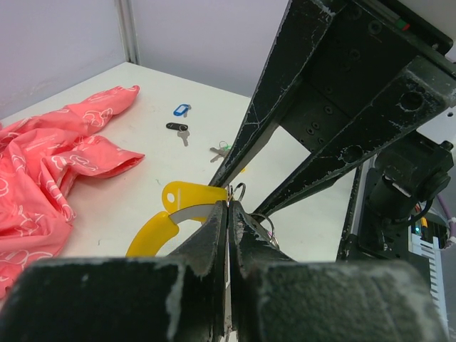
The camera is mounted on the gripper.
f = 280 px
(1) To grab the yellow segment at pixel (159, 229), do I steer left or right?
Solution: left
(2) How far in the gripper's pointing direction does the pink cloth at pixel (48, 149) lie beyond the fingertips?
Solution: 22.5cm
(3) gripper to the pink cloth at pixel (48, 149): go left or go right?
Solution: left
